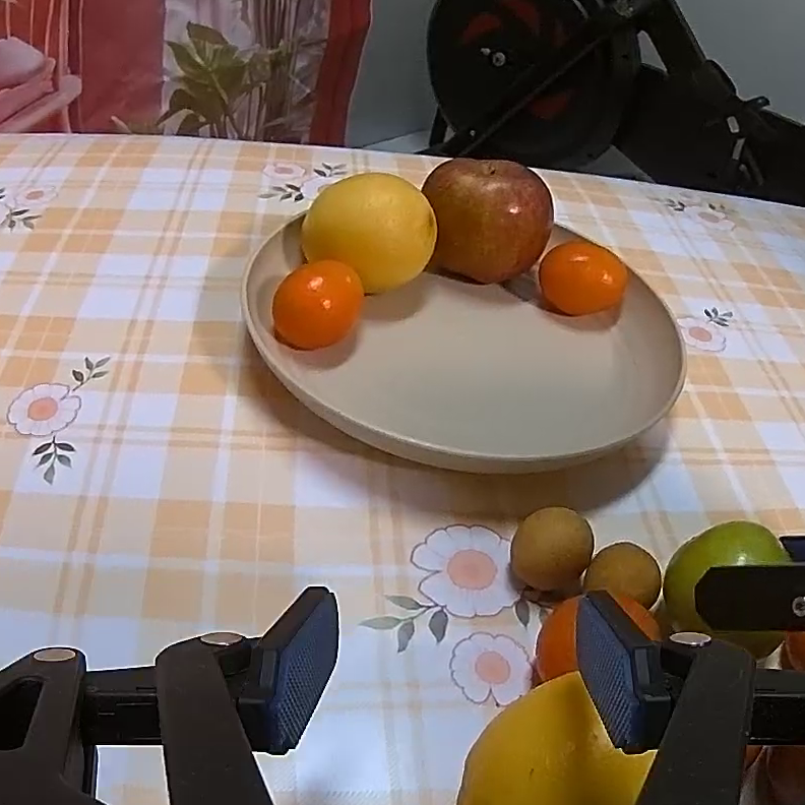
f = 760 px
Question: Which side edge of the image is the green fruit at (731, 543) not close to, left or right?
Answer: left

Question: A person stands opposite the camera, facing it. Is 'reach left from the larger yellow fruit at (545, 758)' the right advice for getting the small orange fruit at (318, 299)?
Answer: no

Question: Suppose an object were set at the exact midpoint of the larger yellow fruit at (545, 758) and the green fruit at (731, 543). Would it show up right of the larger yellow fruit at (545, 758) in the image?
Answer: yes

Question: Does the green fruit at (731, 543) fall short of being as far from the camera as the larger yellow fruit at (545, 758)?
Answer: no

